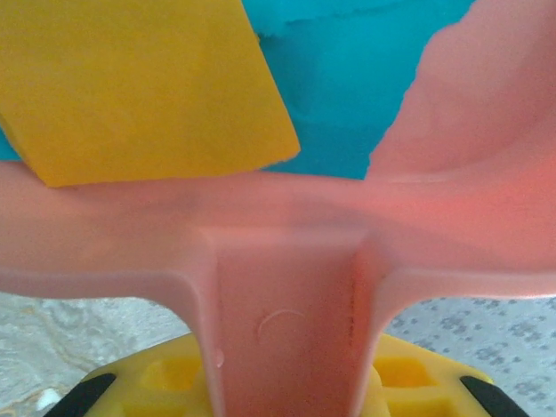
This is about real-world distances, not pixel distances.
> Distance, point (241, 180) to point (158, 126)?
0.020 m.
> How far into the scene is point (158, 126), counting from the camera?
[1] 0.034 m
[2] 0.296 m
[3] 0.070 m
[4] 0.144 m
[3]
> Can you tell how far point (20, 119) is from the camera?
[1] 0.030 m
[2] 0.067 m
[2]
